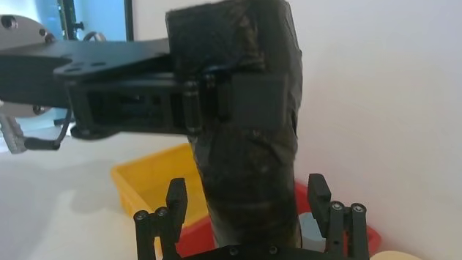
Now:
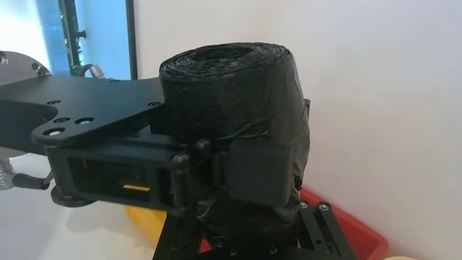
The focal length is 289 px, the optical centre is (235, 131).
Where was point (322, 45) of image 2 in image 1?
[320, 39]
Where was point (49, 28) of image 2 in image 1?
[46, 20]
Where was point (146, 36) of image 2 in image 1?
[143, 29]
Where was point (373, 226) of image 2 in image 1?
[368, 221]
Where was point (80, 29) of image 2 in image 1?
[77, 21]
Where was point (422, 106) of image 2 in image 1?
[419, 101]
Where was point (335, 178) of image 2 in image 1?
[331, 173]
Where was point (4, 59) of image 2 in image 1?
moved
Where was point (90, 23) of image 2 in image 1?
[88, 15]
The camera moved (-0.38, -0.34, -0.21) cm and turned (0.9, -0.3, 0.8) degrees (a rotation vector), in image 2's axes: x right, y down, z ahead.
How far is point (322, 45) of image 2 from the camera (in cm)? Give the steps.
In image 1: (320, 39)
Lens distortion: small
Corrected for the turn = (320, 39) rotated by (-0.9, 0.3, -0.8) degrees = (320, 43)
Parallax in x = 320 - 322 = -2 px, too small to triangulate
Depth by eye ≈ 39.7 cm
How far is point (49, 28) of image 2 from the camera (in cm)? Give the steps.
In image 1: (46, 20)
Lens distortion: small
Corrected for the turn = (46, 20) rotated by (-0.9, 0.3, -0.8) degrees = (48, 28)
Parallax in x = 48 - 49 = -1 px, too small to triangulate
Depth by eye ≈ 145.3 cm
